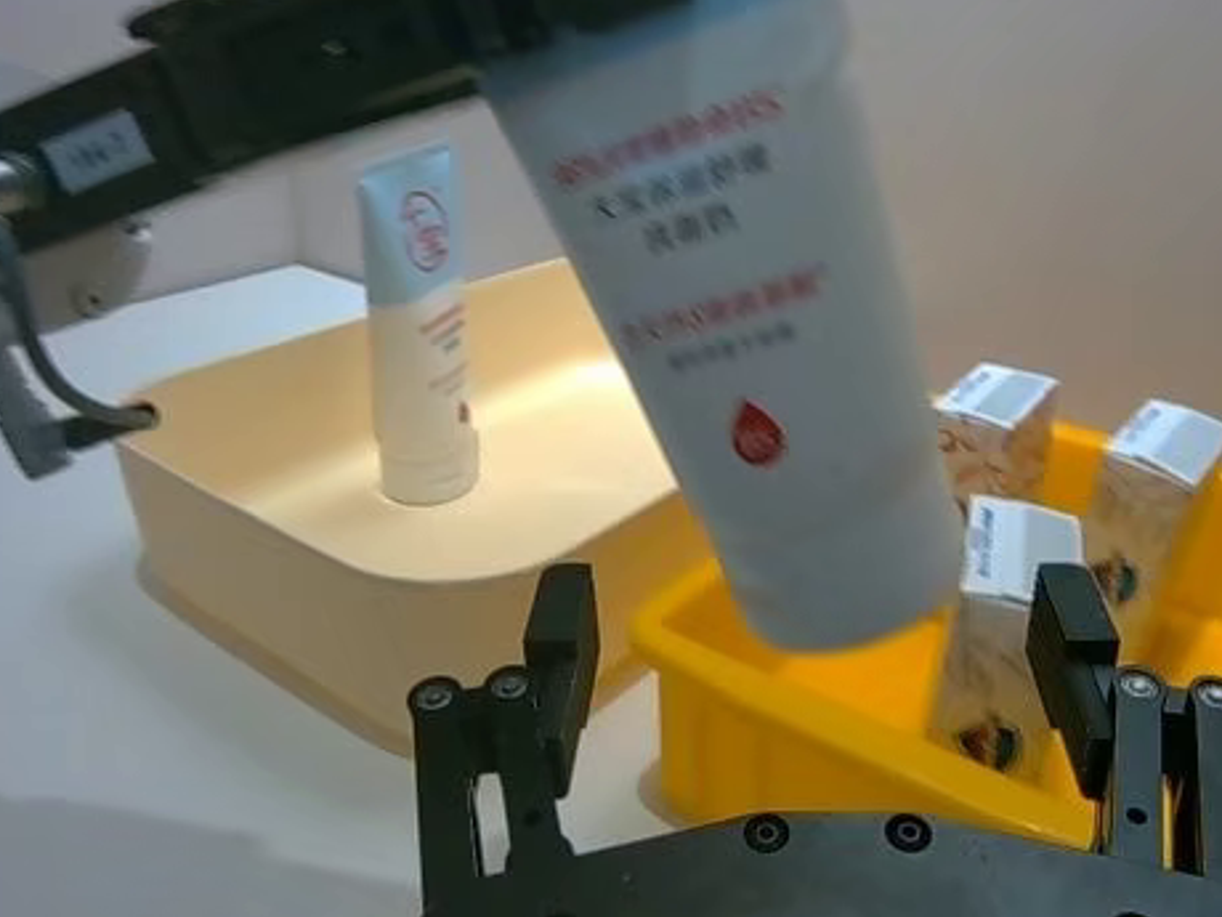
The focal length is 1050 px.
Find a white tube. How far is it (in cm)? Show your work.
Position in the image: (407, 195)
Endpoints: (404, 154), (431, 504)
Apparent size = sqrt((431 - 404)**2 + (504 - 154)**2) = 351 px
Real size ~ 17.4 cm
Distance = focal length * real size / apparent size = 1050 * 17.4 / 351 = 52.1 cm
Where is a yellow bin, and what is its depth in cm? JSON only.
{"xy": [766, 726], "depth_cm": 29.6}
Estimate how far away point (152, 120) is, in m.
0.175
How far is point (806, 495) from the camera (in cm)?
18.9
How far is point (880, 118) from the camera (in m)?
0.564
